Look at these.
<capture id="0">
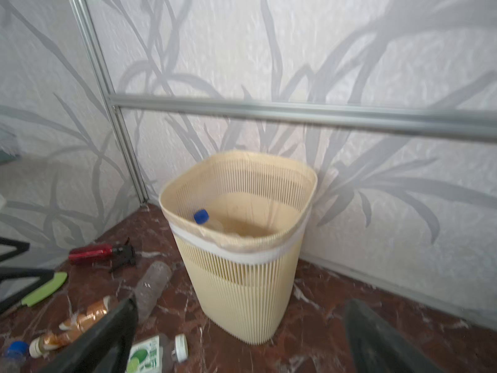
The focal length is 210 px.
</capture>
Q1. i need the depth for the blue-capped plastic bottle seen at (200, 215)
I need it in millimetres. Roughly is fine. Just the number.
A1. 471

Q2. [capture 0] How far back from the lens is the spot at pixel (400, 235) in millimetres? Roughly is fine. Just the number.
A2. 501

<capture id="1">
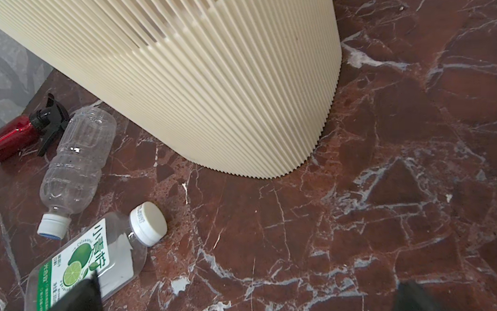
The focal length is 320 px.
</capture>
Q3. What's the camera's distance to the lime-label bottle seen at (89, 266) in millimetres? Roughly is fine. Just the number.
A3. 333

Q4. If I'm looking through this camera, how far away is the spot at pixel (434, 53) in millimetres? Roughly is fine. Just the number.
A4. 316

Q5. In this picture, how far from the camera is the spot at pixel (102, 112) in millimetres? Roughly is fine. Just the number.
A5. 429

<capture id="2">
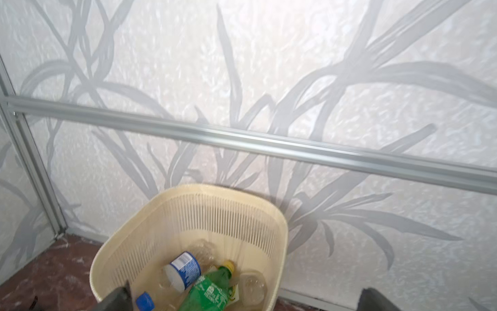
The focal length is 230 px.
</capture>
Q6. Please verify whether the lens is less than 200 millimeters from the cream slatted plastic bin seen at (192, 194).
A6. no

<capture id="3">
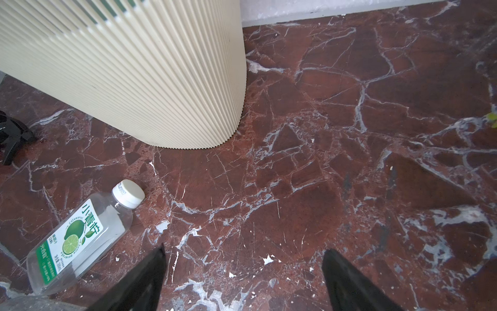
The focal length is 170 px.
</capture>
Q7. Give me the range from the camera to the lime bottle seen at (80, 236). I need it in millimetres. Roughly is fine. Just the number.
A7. 233

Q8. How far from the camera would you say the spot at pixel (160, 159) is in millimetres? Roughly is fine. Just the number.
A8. 295

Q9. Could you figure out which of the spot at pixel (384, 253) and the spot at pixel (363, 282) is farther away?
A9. spot at pixel (384, 253)

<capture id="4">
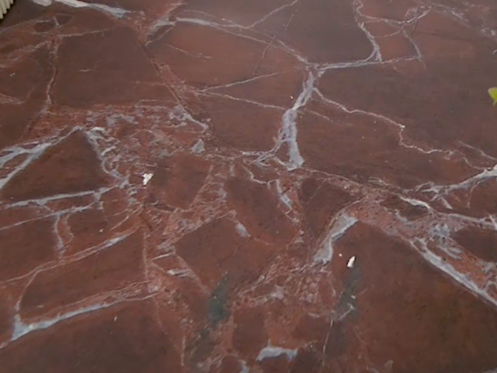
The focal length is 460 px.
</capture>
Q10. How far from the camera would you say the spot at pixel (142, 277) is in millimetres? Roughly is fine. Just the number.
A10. 198

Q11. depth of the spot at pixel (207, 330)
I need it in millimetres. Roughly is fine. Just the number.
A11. 184

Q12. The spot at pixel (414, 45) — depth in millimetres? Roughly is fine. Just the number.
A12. 298

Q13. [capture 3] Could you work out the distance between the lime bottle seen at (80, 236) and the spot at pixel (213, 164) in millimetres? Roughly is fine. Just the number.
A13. 197

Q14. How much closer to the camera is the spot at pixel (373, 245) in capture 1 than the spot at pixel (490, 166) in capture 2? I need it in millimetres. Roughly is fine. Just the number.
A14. 120

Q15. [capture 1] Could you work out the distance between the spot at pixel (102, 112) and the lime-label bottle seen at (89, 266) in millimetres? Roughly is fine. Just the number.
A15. 189

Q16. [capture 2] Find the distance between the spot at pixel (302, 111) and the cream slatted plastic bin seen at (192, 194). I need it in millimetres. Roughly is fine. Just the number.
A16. 256

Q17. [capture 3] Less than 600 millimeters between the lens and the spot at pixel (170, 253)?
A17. yes

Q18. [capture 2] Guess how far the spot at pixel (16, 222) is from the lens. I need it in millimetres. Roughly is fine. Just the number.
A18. 636

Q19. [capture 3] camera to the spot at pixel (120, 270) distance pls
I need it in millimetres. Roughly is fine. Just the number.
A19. 249

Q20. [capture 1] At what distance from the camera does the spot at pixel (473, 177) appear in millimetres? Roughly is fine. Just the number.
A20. 259

